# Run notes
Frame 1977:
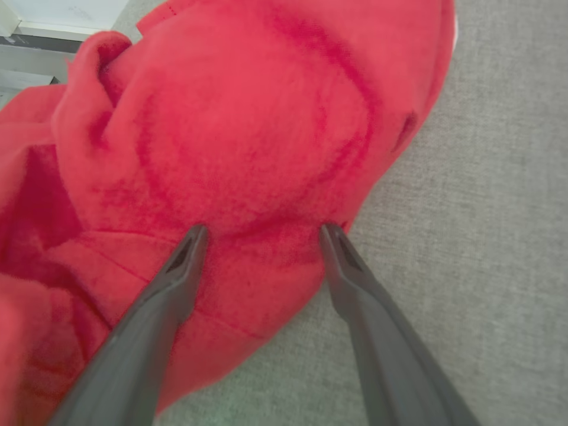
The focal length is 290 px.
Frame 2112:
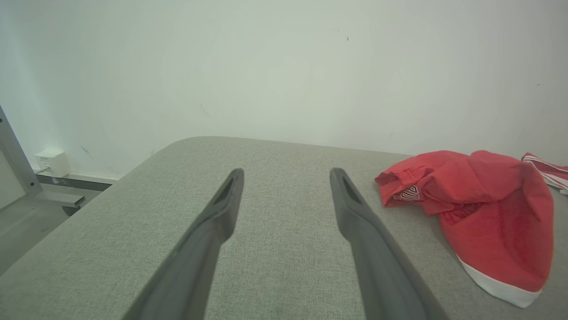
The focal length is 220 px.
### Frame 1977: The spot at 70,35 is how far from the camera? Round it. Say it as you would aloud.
forty-nine centimetres

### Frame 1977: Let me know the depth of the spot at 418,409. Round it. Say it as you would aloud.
five centimetres

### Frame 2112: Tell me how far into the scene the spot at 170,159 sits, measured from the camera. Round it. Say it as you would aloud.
forty-one centimetres

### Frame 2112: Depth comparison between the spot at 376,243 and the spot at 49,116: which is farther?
the spot at 49,116

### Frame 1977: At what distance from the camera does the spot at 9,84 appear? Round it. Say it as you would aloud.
forty-five centimetres

